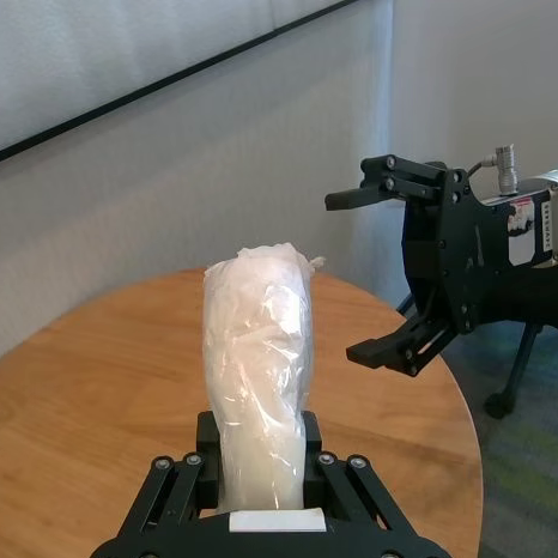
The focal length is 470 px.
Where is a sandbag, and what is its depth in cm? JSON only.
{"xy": [258, 361], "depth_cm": 15.6}
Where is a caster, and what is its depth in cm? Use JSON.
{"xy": [499, 405], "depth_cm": 121.7}
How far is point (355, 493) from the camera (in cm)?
13.0
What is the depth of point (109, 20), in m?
0.619
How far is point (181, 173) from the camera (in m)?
0.799
